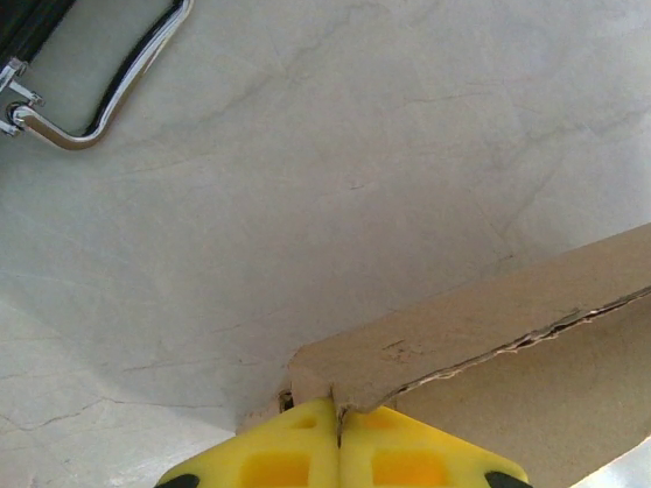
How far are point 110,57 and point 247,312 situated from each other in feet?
0.461

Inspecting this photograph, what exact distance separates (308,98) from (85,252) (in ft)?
0.452

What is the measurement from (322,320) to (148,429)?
0.107 m

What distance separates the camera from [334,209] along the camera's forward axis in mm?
262

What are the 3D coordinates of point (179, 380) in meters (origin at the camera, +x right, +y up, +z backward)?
(-0.076, -0.071, -0.238)

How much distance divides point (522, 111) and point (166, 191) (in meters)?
0.235

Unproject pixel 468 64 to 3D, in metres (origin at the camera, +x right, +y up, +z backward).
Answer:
(0.090, 0.114, -0.288)

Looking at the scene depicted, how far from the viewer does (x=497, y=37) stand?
0.967ft

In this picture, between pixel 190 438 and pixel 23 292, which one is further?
pixel 190 438

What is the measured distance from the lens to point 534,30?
30.6 centimetres

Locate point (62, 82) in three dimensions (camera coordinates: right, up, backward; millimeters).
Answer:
(-118, 73, -207)

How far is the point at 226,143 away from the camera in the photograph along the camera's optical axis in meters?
0.238

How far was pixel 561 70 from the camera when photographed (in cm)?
31.7

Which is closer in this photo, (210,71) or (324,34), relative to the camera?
(210,71)

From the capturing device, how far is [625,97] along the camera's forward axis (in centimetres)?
34.3

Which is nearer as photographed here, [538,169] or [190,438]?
[190,438]

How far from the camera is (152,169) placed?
0.226m

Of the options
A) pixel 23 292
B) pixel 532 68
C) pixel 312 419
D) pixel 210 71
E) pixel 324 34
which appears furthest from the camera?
pixel 532 68

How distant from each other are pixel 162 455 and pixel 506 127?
0.287 m

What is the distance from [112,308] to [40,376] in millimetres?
44

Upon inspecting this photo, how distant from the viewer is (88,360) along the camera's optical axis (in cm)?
22.2

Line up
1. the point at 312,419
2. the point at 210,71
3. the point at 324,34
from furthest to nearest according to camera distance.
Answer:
the point at 324,34 > the point at 210,71 > the point at 312,419

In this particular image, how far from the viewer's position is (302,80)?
0.820 feet
